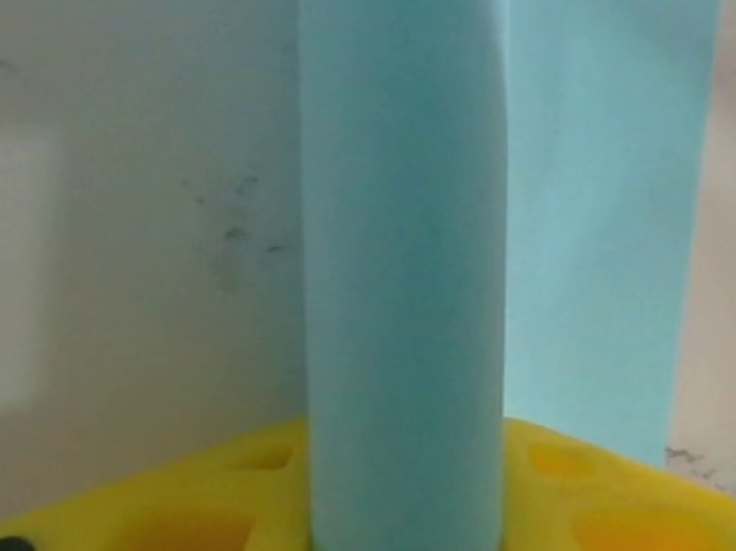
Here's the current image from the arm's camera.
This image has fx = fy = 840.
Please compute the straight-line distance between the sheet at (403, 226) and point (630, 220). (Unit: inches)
Somewhere around 3.0 inches.
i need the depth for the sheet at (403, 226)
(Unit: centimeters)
Approximately 5.8 centimeters.
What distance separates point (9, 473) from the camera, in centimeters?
It's 8.4 centimeters away.
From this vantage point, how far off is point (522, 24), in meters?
It's about 0.105 meters away.
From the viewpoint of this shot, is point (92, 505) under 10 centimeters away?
Yes.
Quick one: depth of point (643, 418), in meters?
The camera is 0.136 meters from point (643, 418).
